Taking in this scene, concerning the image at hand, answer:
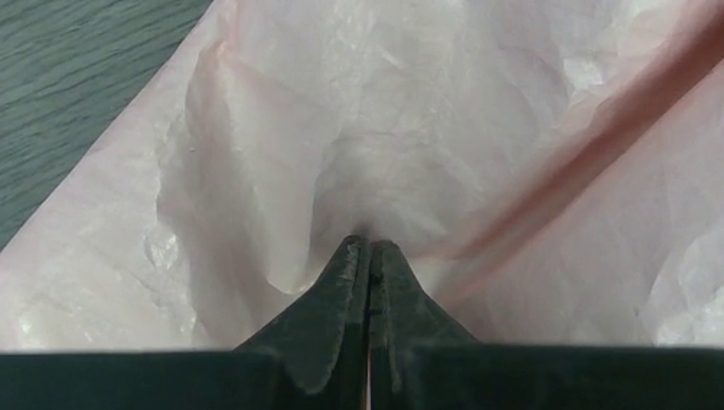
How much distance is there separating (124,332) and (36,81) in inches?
2.73

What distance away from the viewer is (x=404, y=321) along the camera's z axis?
3.80 inches

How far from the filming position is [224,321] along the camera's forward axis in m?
0.147

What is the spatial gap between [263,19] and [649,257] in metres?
0.087

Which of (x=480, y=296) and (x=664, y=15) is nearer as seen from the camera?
(x=664, y=15)

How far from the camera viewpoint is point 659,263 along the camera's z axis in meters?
0.106

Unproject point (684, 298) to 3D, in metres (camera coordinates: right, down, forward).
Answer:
(0.054, 0.016, 0.104)

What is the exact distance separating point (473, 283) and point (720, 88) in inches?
2.41

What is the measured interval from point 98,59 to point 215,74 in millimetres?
44

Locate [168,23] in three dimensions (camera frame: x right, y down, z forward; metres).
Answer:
(-0.048, -0.045, 0.153)

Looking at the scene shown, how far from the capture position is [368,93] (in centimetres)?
12.7

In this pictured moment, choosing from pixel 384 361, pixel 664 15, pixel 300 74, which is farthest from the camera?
pixel 300 74

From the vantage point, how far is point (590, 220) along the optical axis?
11.4cm

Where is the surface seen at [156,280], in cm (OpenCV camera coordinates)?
(-4.7, 1.7, 14.3)

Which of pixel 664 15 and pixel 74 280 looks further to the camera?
pixel 74 280

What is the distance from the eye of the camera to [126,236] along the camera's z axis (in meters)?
0.140

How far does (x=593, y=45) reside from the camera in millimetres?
111

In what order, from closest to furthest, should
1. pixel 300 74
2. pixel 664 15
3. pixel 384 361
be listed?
pixel 384 361 → pixel 664 15 → pixel 300 74

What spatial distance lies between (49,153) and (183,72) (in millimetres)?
56

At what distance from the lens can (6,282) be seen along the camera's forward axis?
0.146m

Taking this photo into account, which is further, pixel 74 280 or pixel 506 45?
pixel 74 280

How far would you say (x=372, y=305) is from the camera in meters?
0.107

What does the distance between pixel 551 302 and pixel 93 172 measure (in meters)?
0.102
